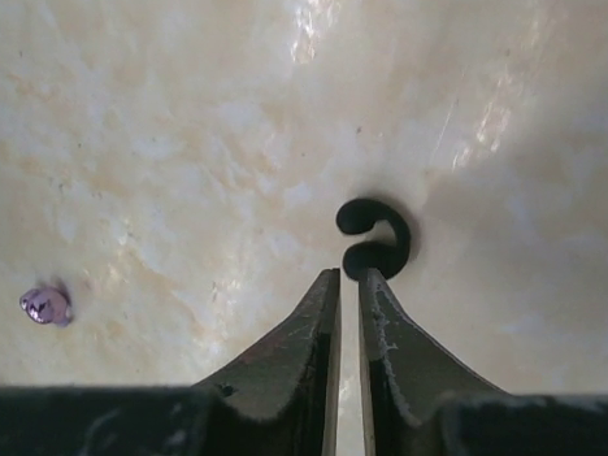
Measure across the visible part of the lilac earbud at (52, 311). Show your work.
Actual size: about 2.4 cm
Endpoints: (31, 290), (65, 324)
Apparent size = sqrt((65 - 31)^2 + (324 - 290)^2) = 48 px
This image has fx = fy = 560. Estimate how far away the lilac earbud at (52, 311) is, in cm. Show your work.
Distance from the camera = focal length * actual size / apparent size = 560 * 2.4 / 48 = 28.0 cm
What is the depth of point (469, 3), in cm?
14.6
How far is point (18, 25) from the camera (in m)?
0.238
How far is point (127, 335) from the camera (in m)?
0.272
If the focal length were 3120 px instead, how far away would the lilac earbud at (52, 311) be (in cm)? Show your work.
Distance from the camera = focal length * actual size / apparent size = 3120 * 2.4 / 48 = 156.0 cm
